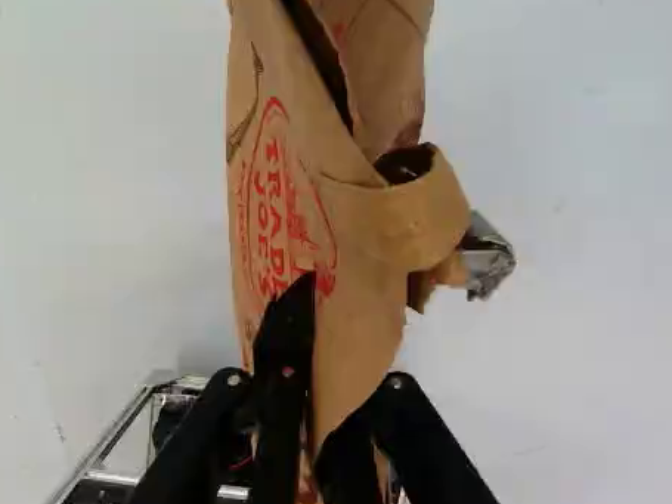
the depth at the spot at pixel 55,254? It's roughly 0.701 m from the lens.
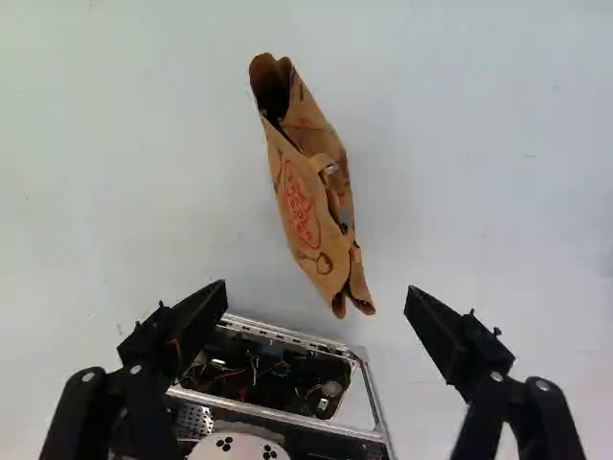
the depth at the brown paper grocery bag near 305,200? It's roughly 0.405 m from the lens.
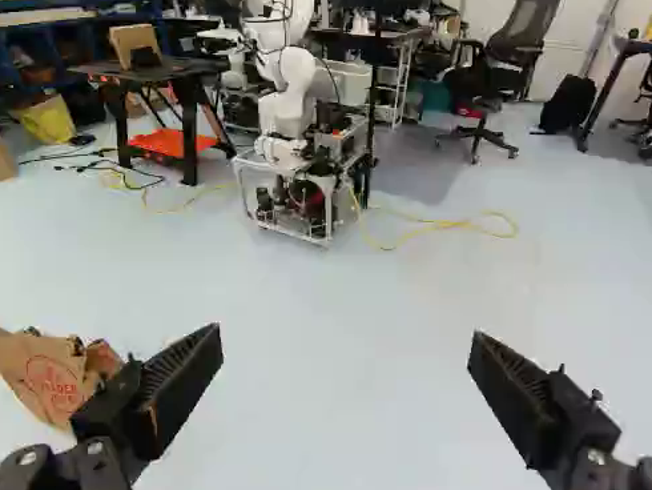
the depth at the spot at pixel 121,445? It's roughly 0.106 m from the lens.
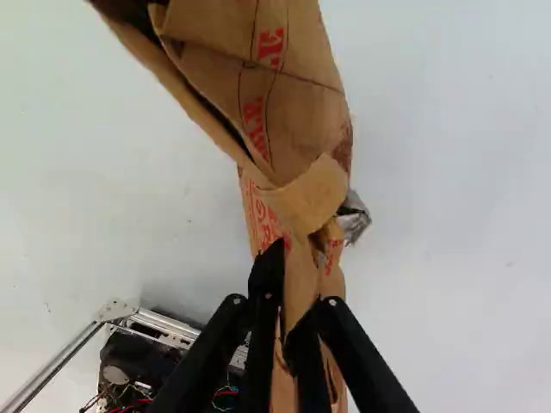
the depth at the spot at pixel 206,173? It's roughly 0.413 m from the lens.
